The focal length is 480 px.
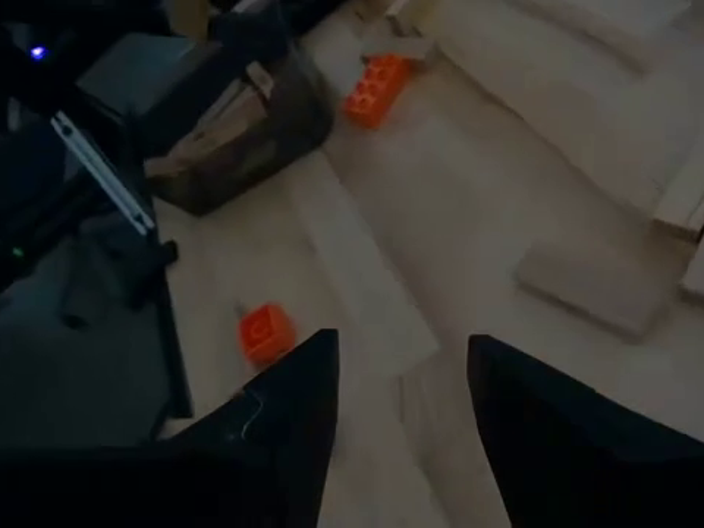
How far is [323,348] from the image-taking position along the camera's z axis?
9.4 cm

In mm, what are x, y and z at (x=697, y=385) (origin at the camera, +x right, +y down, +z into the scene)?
(168, 59, 226)

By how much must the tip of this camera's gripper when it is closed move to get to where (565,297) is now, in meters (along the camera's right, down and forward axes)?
(0.106, -0.001, 0.153)

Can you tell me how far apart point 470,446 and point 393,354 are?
0.076m

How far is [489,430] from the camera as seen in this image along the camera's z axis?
0.093 metres

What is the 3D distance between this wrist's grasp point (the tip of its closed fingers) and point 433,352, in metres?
0.199

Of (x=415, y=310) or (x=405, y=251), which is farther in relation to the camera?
(x=405, y=251)

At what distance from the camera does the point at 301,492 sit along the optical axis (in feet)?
0.233

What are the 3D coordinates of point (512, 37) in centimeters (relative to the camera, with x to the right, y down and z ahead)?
(13.2, -18.6, 38.7)

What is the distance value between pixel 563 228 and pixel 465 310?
3.14 inches

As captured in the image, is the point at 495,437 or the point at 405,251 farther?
the point at 405,251

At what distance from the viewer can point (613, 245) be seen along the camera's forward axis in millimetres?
275

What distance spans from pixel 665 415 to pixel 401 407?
0.141 m

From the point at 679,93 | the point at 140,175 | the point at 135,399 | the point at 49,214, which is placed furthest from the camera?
the point at 49,214

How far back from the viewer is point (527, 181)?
1.058 ft

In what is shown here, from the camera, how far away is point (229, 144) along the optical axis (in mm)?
430

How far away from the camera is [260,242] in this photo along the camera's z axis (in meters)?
0.428

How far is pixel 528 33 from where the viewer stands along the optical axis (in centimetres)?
38.1

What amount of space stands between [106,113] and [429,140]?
37.6 centimetres

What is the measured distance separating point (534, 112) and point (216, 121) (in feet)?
0.951

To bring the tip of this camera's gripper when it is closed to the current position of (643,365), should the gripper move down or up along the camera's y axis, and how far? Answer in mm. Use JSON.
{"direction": "down", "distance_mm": 33}

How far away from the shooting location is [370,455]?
291 mm

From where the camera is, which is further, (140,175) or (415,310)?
(140,175)

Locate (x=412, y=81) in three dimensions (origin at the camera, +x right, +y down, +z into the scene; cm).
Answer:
(5.4, -16.2, 42.4)

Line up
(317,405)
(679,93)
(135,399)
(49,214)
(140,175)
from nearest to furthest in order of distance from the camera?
(317,405)
(679,93)
(135,399)
(140,175)
(49,214)

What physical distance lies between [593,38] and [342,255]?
9.73 inches

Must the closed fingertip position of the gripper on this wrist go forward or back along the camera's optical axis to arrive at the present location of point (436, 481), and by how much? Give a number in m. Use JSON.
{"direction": "forward", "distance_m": 0.156}
